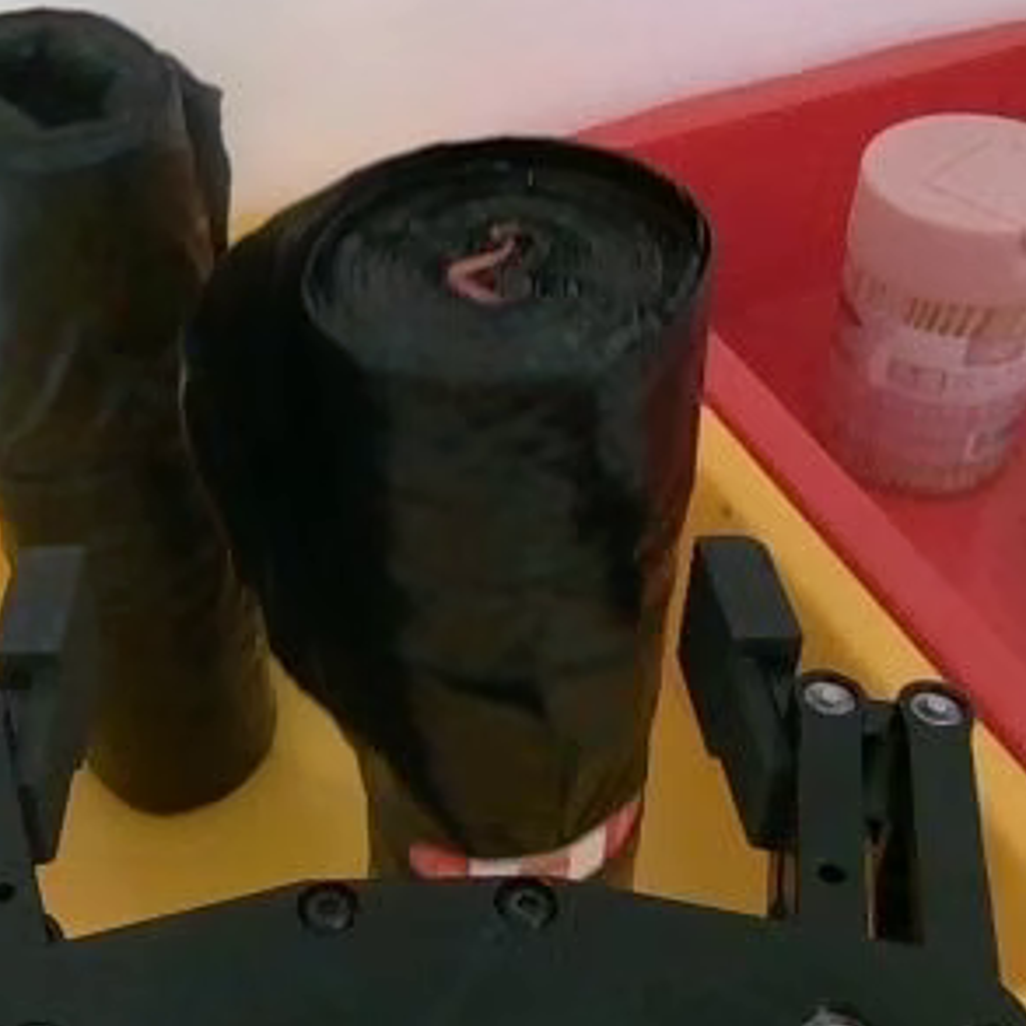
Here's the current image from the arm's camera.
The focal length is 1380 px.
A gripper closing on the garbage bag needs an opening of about 5.7 centimetres.
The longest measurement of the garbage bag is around 8.6 centimetres.
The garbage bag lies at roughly 14.5 centimetres from the camera.
